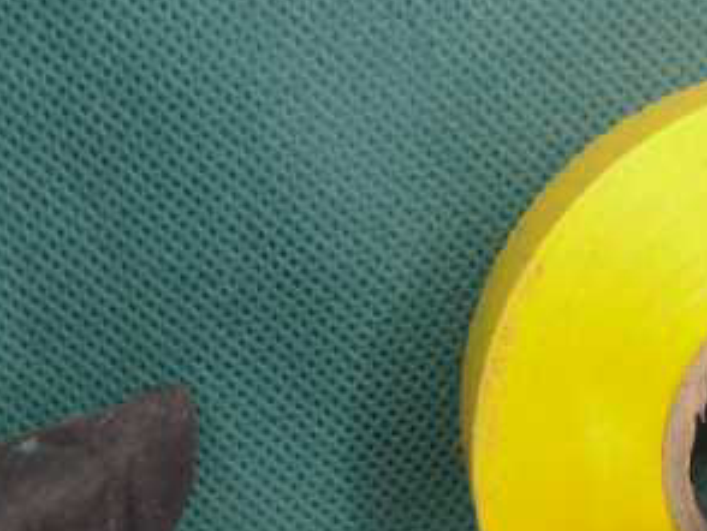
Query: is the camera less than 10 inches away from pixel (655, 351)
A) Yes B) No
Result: A
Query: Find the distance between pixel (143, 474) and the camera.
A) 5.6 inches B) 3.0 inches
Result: A
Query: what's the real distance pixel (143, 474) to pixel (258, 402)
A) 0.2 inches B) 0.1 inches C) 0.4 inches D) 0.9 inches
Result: D
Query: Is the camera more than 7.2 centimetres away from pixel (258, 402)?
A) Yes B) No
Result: A
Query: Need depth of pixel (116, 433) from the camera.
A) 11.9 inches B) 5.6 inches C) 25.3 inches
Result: B
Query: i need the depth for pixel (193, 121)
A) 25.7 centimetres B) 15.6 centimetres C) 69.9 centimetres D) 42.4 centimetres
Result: B
